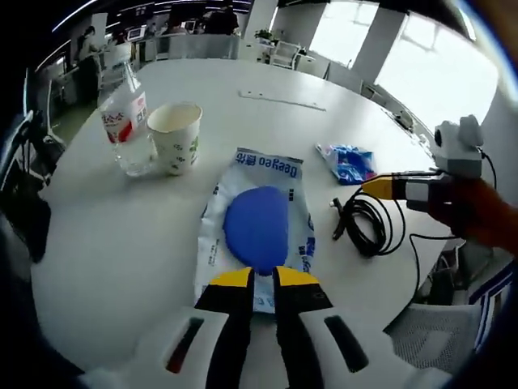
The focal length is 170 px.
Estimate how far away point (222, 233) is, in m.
0.175
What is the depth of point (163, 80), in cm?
40.6
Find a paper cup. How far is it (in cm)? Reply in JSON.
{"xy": [173, 123], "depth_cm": 19.1}
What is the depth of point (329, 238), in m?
0.212
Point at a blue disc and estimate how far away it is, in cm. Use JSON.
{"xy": [256, 216], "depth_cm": 19.3}
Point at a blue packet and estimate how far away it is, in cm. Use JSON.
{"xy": [350, 162], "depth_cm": 31.7}
